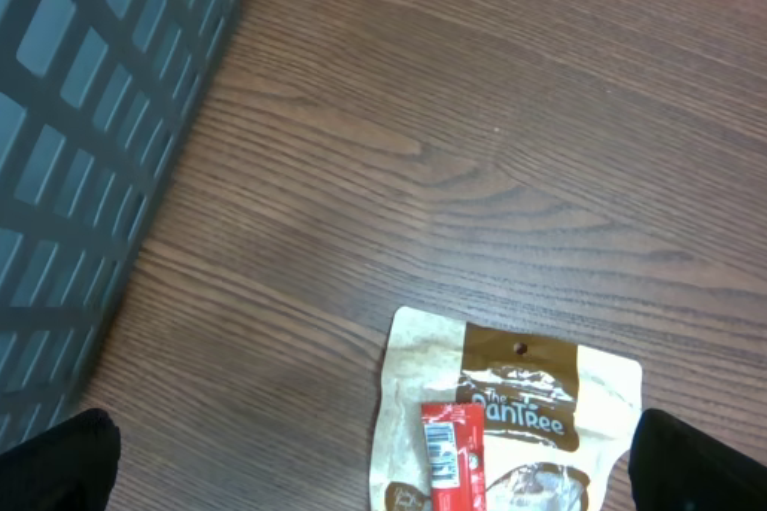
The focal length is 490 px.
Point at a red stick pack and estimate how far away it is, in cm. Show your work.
Pixel: (452, 420)
Edge pixels: (430, 468), (482, 468)
Size in the image = 482 - 430 = 52 px
True size ~ 2.8 cm
Depth = focal length * true size / size in the image = 490 * 2.8 / 52 = 26.4 cm
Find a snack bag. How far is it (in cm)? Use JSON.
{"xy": [554, 389], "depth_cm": 27.7}
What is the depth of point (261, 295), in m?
0.296
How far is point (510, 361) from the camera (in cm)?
28.4
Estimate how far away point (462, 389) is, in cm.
27.4
